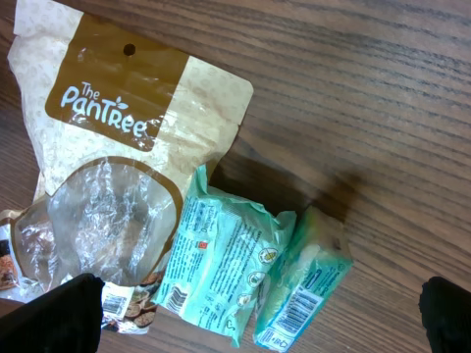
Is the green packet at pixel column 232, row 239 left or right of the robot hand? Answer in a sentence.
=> To bring the tool in line with the green packet at pixel column 232, row 239, nudge it left.
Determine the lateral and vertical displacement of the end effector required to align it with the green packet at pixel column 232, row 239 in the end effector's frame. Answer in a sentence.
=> The alignment correction needed for the green packet at pixel column 232, row 239 in the gripper's own frame is 0.024 meters left and 0.049 meters down.
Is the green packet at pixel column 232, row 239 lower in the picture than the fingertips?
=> No.
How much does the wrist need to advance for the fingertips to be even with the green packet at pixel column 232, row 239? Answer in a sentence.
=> Along where the gripper points, the separation between its tips and the green packet at pixel column 232, row 239 is 0.093 meters.
